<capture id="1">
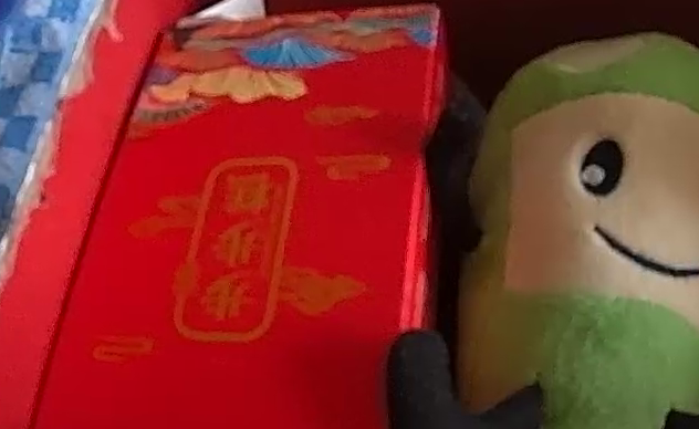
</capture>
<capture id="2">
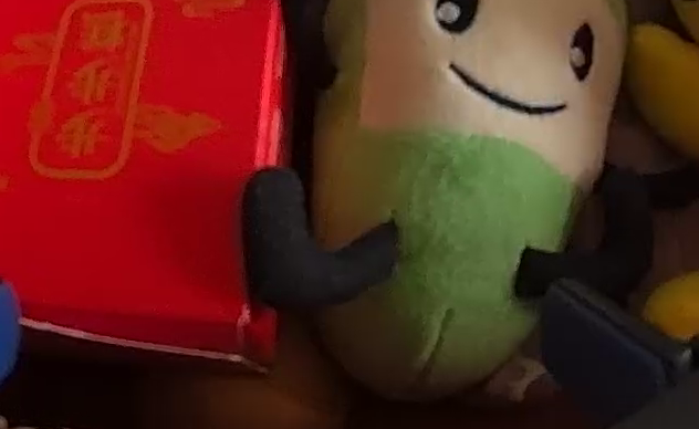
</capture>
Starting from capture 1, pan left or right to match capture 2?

right

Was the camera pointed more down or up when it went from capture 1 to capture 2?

down

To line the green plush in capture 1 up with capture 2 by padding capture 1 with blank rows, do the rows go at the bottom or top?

bottom

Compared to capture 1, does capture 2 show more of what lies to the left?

no

